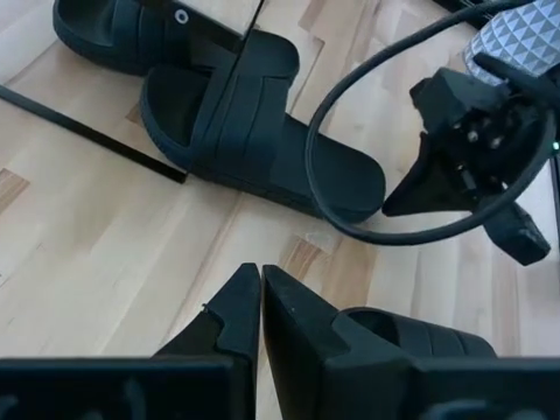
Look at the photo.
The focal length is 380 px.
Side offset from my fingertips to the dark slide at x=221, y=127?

1.5 centimetres left

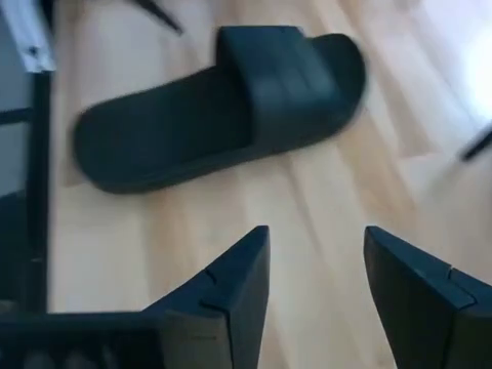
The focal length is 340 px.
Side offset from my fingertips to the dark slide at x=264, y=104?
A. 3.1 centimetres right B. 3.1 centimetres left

B

